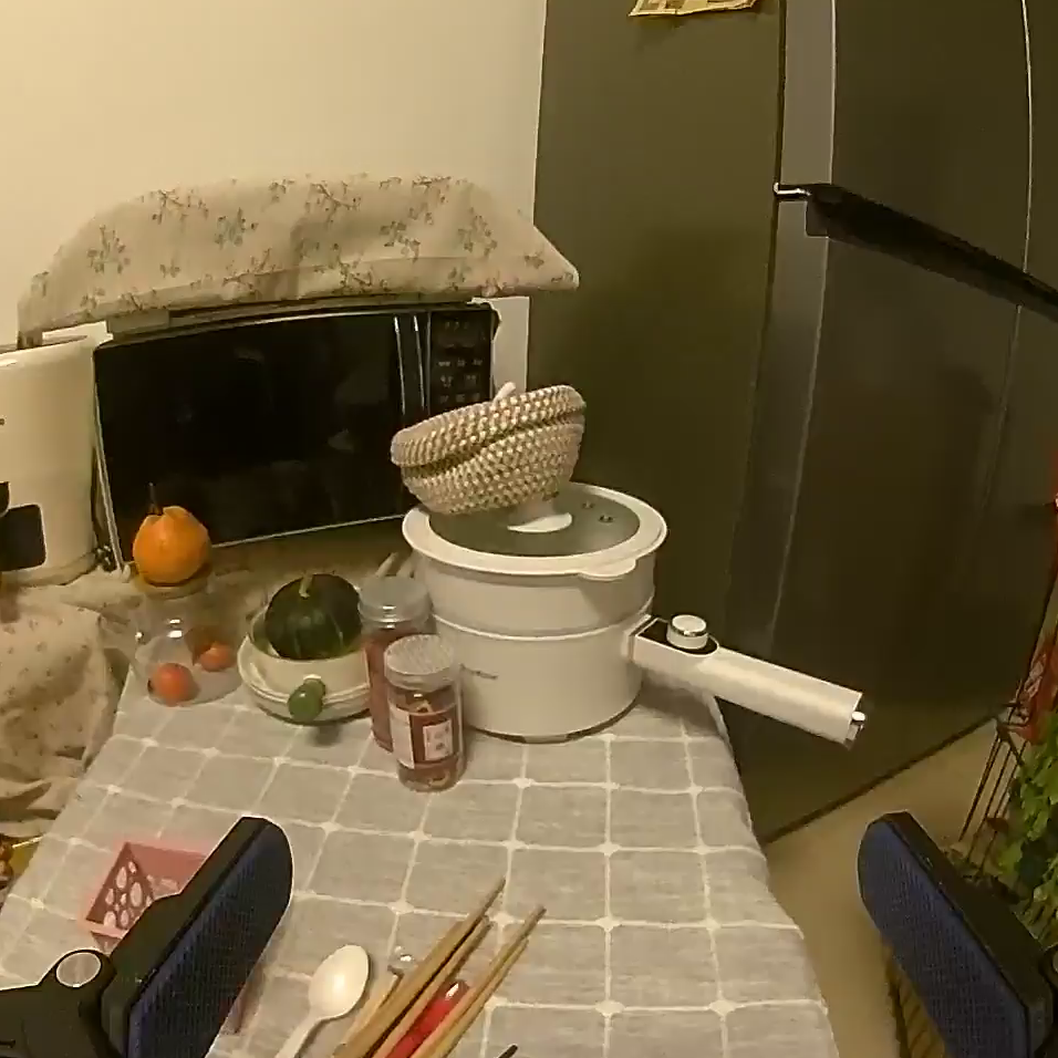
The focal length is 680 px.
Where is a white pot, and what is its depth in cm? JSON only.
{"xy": [539, 594], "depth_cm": 52.1}
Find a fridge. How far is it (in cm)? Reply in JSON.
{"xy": [828, 210], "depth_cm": 50.5}
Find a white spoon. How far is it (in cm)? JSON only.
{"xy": [342, 974], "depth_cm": 36.0}
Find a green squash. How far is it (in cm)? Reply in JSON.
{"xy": [311, 614], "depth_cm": 59.6}
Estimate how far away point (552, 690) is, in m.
0.57
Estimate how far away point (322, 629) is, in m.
0.60
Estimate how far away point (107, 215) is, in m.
0.44
